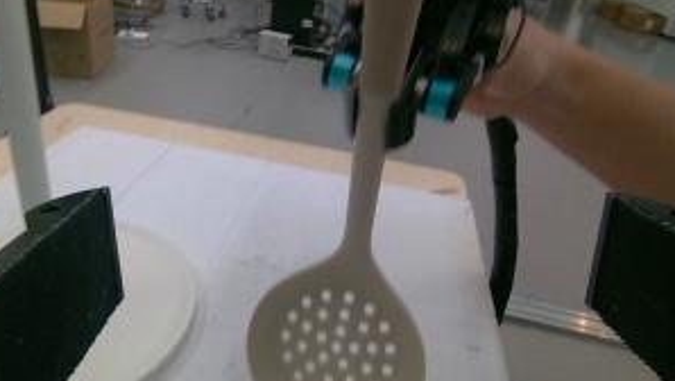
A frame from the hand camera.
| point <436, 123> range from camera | 8.4 ft |
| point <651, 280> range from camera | 0.3 ft |
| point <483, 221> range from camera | 5.9 ft |
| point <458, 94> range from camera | 0.7 ft |
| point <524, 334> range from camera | 4.4 ft |
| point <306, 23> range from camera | 10.3 ft |
